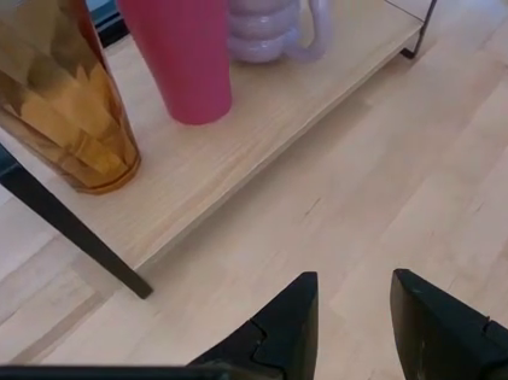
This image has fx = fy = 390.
- tool-frame move to the amber tumbler: Left by 15.1cm; up by 7.0cm; forward by 10.3cm.
- the light purple mug horizontal side vs hand: Left.
- Gripper-view vertical move to the light purple mug: Up.
